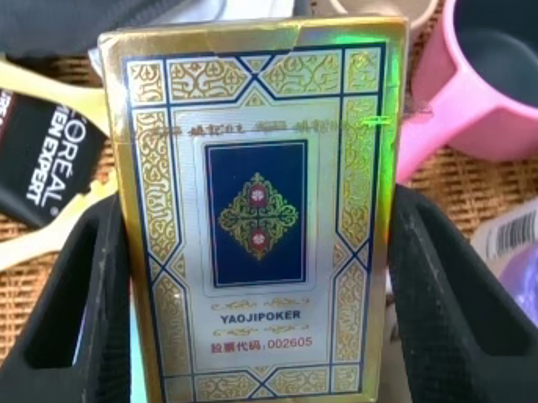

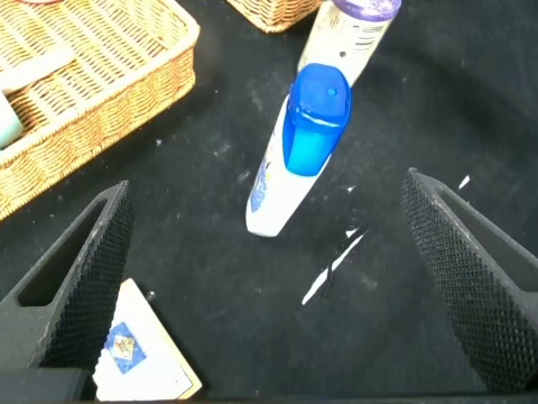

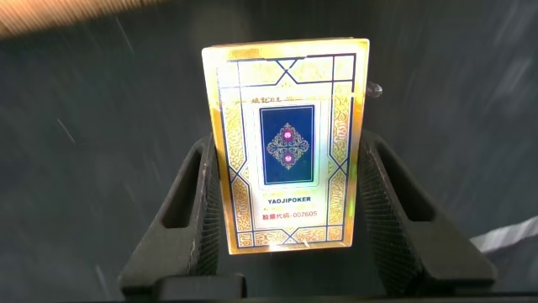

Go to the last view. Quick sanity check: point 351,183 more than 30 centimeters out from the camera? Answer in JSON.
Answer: {"answer": false}
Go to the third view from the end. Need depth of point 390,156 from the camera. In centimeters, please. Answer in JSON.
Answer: {"answer_cm": 10.8}
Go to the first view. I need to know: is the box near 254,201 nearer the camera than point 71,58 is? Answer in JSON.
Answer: {"answer": true}
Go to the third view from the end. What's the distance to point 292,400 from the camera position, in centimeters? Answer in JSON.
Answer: {"answer_cm": 12.7}
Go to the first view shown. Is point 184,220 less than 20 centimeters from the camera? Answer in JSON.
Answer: {"answer": true}
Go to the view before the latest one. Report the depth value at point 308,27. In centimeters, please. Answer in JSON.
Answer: {"answer_cm": 44.7}
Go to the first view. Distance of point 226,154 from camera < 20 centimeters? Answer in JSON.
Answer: {"answer": true}
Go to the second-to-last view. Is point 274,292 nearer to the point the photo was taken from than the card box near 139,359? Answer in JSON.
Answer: {"answer": false}
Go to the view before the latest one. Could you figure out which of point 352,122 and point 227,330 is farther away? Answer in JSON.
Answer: {"answer": "point 352,122"}
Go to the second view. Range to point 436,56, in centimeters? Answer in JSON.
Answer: {"answer_cm": 46.9}
